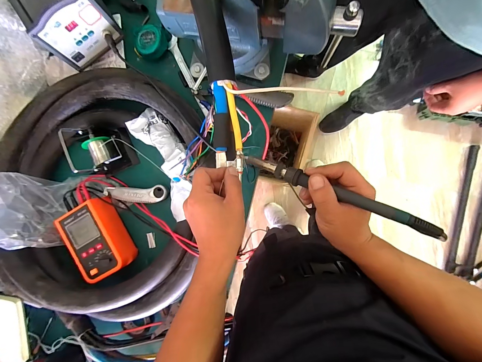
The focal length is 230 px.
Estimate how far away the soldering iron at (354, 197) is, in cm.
26.7
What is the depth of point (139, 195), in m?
0.49
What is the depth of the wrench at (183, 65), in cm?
48.5
